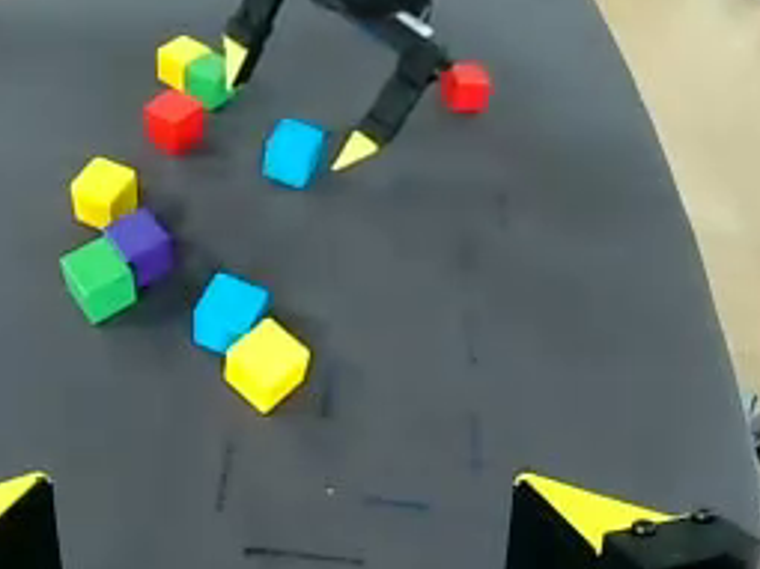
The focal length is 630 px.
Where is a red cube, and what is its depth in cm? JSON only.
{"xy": [177, 120], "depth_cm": 41.0}
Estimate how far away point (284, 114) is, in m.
0.473
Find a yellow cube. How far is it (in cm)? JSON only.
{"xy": [269, 361], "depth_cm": 30.7}
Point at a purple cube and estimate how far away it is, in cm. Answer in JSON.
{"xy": [144, 242], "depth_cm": 34.0}
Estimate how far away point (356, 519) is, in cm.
29.3
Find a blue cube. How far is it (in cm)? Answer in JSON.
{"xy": [230, 308], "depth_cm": 32.4}
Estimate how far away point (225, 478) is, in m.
0.298
